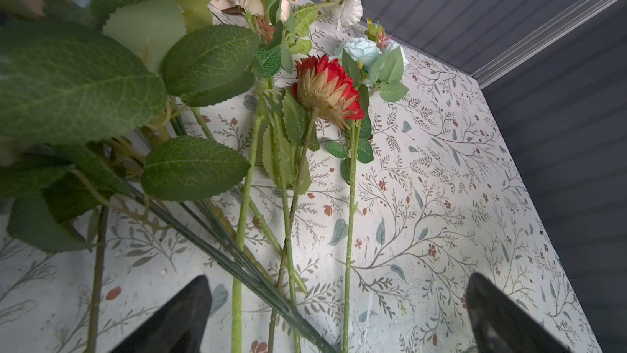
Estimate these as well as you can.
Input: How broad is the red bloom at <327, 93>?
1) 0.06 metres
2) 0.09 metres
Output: 1)
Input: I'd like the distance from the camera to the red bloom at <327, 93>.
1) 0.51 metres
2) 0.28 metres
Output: 2)
